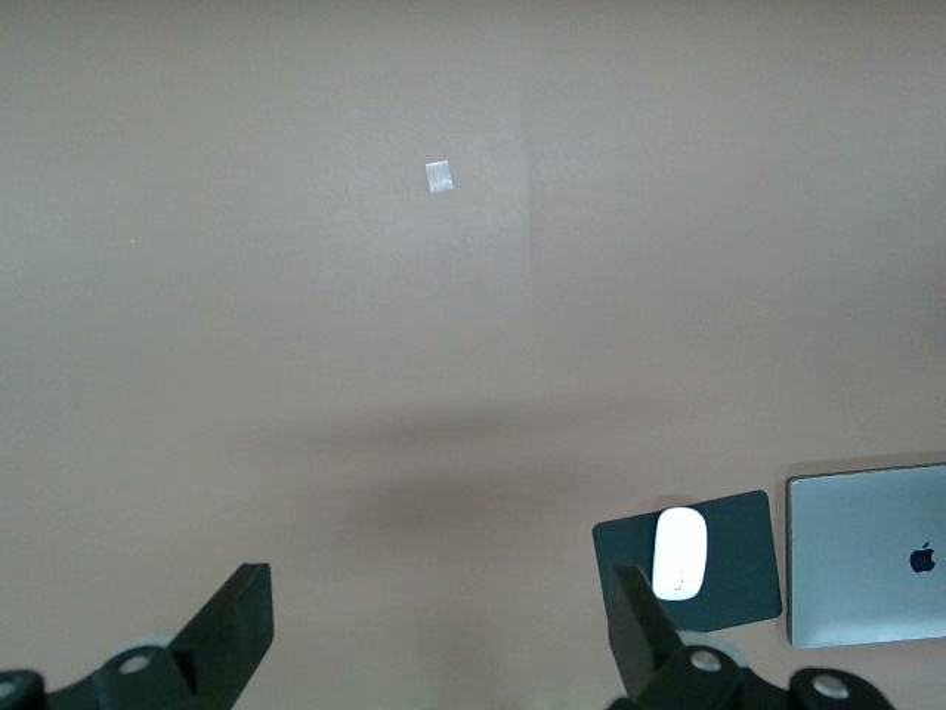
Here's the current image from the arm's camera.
Question: I'm curious how wide the mouse is.
Answer: 59 mm.

Question: How long is the mouse at its longest point?
Answer: 108 mm.

Question: Depth to the mouse, please.
Answer: 651 mm.

Question: How far from the camera would you say the laptop is?
Answer: 660 mm.

